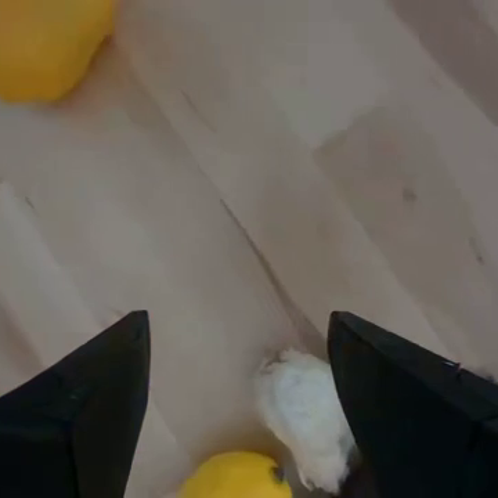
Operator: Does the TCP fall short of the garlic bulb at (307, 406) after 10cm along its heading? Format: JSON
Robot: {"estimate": false}
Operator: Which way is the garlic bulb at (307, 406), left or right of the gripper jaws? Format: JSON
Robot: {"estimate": "right"}
